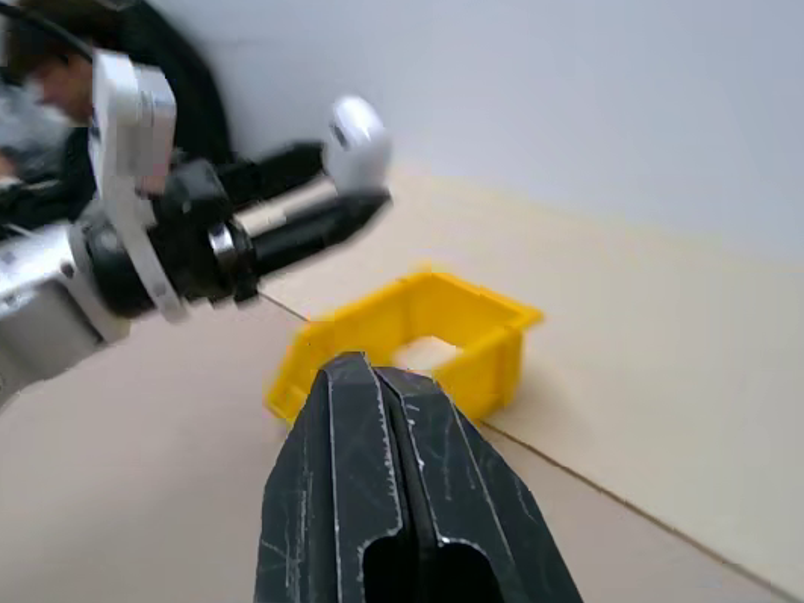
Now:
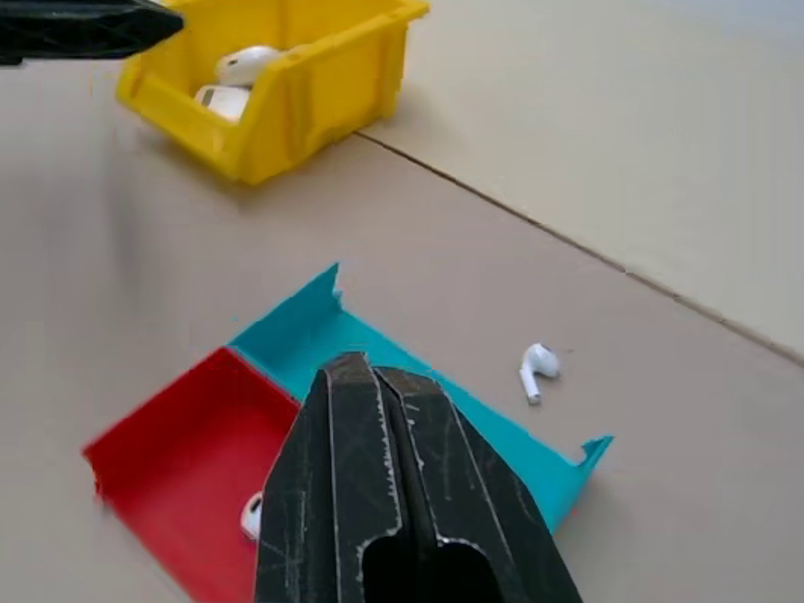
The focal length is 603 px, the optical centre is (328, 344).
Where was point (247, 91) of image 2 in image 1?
hidden
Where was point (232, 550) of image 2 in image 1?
out of view
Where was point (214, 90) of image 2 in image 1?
hidden
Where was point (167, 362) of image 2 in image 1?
out of view
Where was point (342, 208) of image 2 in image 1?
hidden
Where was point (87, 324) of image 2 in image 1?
out of view
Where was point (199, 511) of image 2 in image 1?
out of view
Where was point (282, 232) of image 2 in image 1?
hidden
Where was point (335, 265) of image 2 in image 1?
out of view
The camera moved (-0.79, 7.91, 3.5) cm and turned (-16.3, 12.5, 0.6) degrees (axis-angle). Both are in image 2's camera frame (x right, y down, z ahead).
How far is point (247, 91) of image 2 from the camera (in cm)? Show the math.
Same point in image 1: hidden, so can't triangulate
Estimated depth ≈ 39.3 cm
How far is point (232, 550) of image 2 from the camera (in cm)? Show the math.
Same point in image 1: out of view, so can't triangulate
Estimated depth ≈ 23.0 cm
